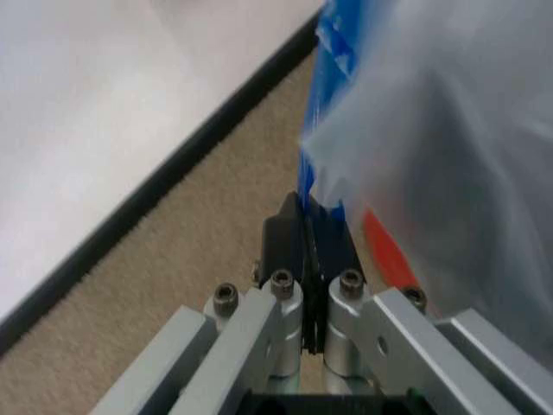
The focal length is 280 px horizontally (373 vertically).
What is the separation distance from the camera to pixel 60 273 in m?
0.43

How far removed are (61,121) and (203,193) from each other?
0.21 m

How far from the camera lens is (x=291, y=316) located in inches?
3.50

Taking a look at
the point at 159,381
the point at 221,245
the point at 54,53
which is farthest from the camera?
the point at 221,245

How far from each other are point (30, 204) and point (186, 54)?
23.0 cm

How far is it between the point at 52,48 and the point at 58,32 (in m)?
0.01

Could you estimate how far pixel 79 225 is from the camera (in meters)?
0.40

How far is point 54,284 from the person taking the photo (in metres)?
0.44

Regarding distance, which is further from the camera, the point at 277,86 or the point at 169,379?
the point at 277,86

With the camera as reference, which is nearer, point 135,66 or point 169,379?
point 169,379

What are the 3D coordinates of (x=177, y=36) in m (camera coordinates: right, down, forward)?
(-0.111, -0.149, 0.320)

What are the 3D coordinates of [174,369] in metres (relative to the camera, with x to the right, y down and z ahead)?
(-0.024, 0.029, 0.067)

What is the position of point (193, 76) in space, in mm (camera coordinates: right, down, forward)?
(-108, -132, 369)

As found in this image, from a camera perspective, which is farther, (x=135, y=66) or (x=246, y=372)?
(x=135, y=66)

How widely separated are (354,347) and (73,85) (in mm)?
323

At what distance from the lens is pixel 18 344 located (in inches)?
18.02

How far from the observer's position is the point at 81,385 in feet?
1.40

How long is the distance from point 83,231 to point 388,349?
0.46 meters

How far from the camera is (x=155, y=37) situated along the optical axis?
0.999 ft

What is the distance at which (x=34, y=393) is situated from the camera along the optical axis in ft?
1.43

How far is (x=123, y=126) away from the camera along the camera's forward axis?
0.35 meters

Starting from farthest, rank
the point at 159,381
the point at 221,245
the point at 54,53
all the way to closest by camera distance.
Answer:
the point at 221,245
the point at 54,53
the point at 159,381

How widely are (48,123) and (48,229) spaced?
0.14 meters
